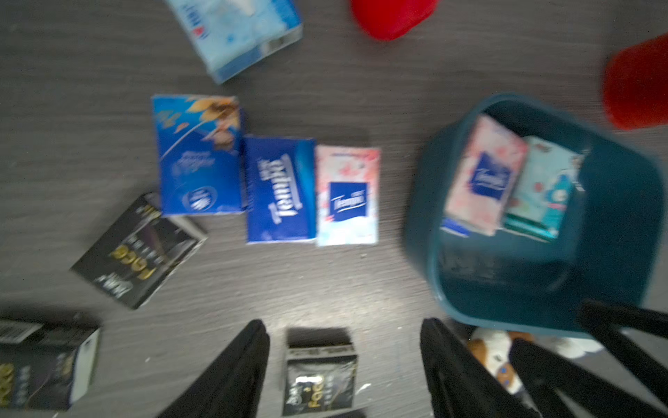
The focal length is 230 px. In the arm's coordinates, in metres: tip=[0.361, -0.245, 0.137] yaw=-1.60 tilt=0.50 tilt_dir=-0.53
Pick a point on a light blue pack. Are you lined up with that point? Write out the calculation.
Light blue pack: at (238, 32)
Going straight down, the gripper lands at: (305, 258)
Offset right in the picture ≈ -0.049 m
Offset up in the picture ≈ 0.156 m
Picture right, in the arm's axes = (cos(yaw), sin(yaw)) = (cos(-1.60), sin(-1.60)) = (-0.029, -1.000)
Picture up, in the arm's axes = (-sin(yaw), cos(yaw)) = (1.000, -0.029)
Move = offset right * picture right + offset up * picture up = -0.049 * (-0.029, -1.000) + 0.156 * (1.000, -0.029) = (0.157, 0.044) m
New position = tip + move = (0.361, -0.245) + (0.157, 0.044) = (0.518, -0.201) m
Distance to move = sqrt(0.157^2 + 0.044^2) = 0.163 m
Lined up (within 0.02 m)? 0.163 >= 0.02, so no
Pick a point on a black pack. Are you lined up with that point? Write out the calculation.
Black pack: at (319, 373)
Going straight down, the gripper lands at: (305, 258)
Offset right in the picture ≈ 0.010 m
Offset up in the picture ≈ -0.086 m
Picture right, in the arm's axes = (cos(yaw), sin(yaw)) = (cos(-1.60), sin(-1.60)) = (-0.029, -1.000)
Picture up, in the arm's axes = (-sin(yaw), cos(yaw)) = (1.000, -0.029)
Move = offset right * picture right + offset up * picture up = 0.010 * (-0.029, -1.000) + (-0.086) * (1.000, -0.029) = (-0.086, -0.008) m
New position = tip + move = (0.361, -0.245) + (-0.086, -0.008) = (0.275, -0.253) m
Distance to move = sqrt((-0.086)^2 + (-0.008)^2) = 0.086 m
Lined up (within 0.02 m)? 0.086 >= 0.02, so no
